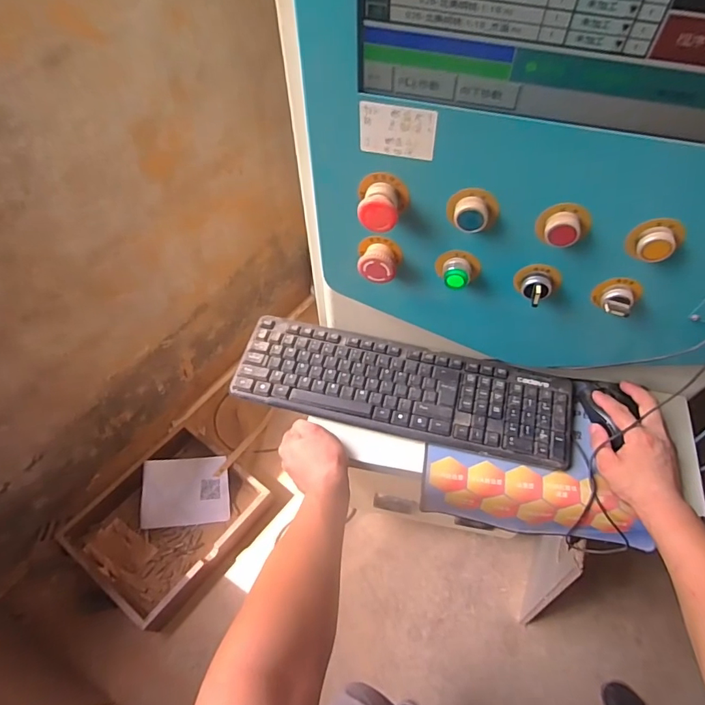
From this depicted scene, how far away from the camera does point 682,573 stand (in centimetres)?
41.4

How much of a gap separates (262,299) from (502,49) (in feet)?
5.306

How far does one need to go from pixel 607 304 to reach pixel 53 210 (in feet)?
3.628

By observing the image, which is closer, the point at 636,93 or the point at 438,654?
the point at 636,93

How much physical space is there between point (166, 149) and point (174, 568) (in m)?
1.162

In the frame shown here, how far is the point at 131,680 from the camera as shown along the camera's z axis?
1225 millimetres

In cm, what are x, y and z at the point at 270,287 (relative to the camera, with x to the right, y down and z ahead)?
(-30.8, -24.5, 184.8)

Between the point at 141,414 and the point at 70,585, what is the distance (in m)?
0.547

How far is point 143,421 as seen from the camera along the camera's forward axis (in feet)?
5.228

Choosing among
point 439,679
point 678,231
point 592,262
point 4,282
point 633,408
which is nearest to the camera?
point 678,231

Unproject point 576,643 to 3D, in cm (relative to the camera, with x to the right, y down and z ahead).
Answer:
(65.3, 84.8, 123.7)

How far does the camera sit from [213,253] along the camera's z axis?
1.505 meters

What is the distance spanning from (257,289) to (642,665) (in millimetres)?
1738

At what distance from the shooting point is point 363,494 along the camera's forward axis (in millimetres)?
1477

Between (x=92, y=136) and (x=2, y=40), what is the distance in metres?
0.201

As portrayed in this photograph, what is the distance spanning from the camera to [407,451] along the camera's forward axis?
1.834 feet

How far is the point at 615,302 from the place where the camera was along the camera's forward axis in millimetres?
433

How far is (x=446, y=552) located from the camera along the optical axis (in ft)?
4.579

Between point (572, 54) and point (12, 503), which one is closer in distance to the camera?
point (572, 54)

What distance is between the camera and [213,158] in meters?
1.337

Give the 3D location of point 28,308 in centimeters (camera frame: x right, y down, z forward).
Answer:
(-72.2, -9.3, 111.3)

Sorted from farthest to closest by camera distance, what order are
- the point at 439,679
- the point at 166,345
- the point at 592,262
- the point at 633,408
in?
the point at 166,345 → the point at 439,679 → the point at 592,262 → the point at 633,408

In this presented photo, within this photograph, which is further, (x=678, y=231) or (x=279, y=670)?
(x=678, y=231)
